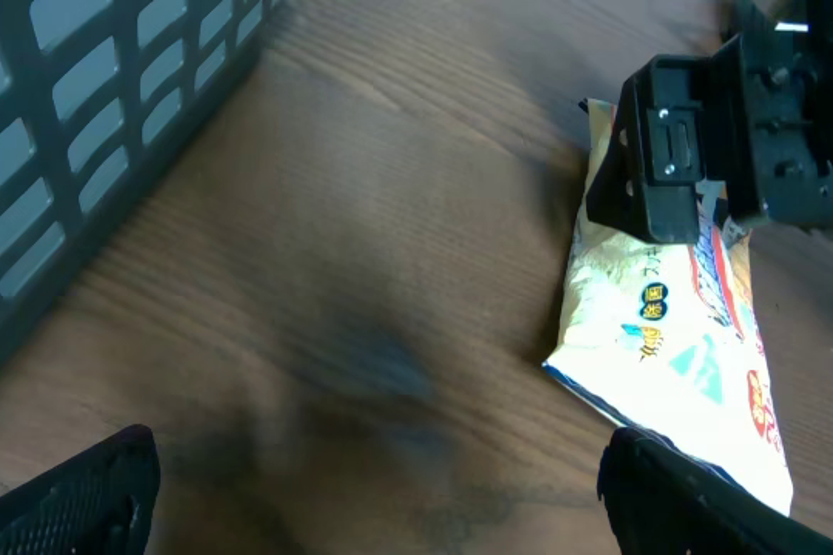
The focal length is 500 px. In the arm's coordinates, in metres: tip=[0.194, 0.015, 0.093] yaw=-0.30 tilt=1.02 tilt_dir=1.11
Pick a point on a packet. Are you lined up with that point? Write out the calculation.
Packet: pixel (667, 339)
Spot straight below the gripper: (301, 513)
Offset right in the image ≈ 0.138 m
Offset up in the image ≈ 0.064 m
Image right, in the arm's axes = (cos(yaw), sin(yaw)) = (cos(-0.30), sin(-0.30)) = (0.955, -0.296)
Image up, in the arm's axes = (-sin(yaw), cos(yaw)) = (0.296, 0.955)
Move = offset right * image right + offset up * image up = 0.138 * (0.955, -0.296) + 0.064 * (0.296, 0.955) = (0.151, 0.020) m
Target = tip + move = (0.194, 0.015) + (0.151, 0.020) = (0.345, 0.035) m
Distance to move = sqrt(0.151^2 + 0.020^2) = 0.152 m
Lined up (within 0.02 m)? 0.152 >= 0.02, so no
